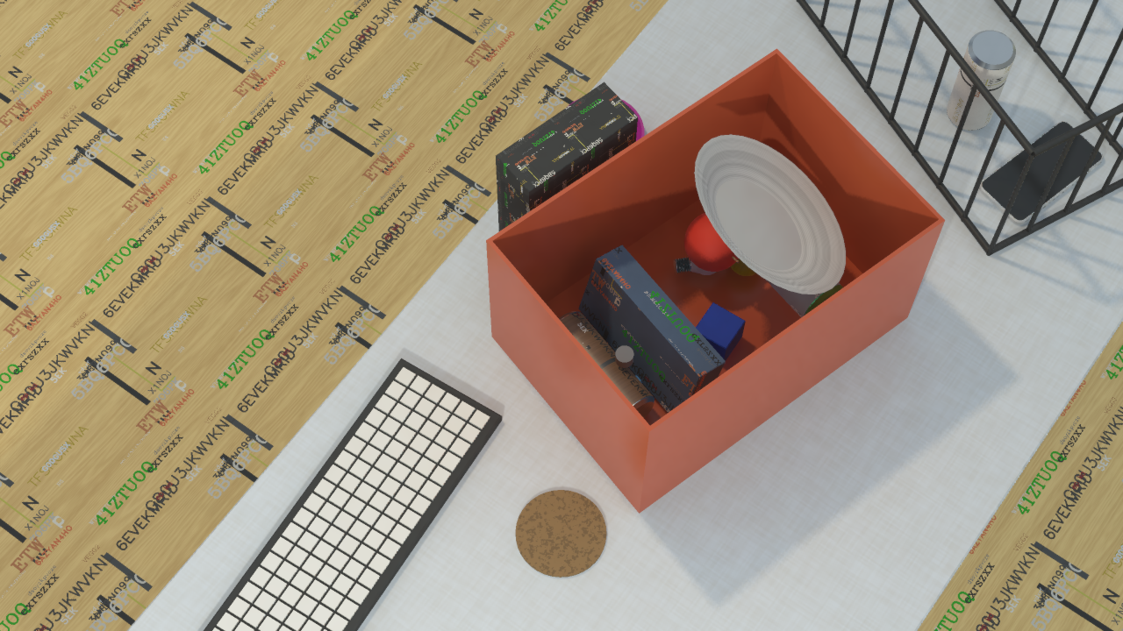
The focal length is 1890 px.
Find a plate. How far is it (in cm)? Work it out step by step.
Location: (769, 214)
Opposite edges: (702, 147), (837, 281)
Size in pixels = √((837 − 702)² + (281 − 147)²) = 190 px
Real size ≈ 19.5 cm
Depth = focal length × real size ÷ size in pixels = 1890 × 19.5 ÷ 190 = 194.0 cm
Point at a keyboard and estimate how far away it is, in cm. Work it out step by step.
Location: (362, 509)
Opposite edges: (306, 489), (404, 560)
Size in pixels = √((404 − 306)² + (560 − 489)²) = 121 px
Real size ≈ 13.0 cm
Depth = focal length × real size ÷ size in pixels = 1890 × 13.0 ÷ 121 = 203.1 cm
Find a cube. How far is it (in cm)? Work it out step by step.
Location: (721, 329)
Opposite edges: (702, 318), (737, 342)
Size in pixels = √((737 − 702)² + (342 − 318)²) = 42 px
Real size ≈ 4.5 cm
Depth = focal length × real size ÷ size in pixels = 1890 × 4.5 ÷ 42 = 202.5 cm
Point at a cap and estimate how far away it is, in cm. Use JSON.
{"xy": [624, 357], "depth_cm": 199.1}
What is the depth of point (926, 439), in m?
2.027
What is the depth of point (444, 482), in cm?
198.3
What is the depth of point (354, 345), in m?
2.753
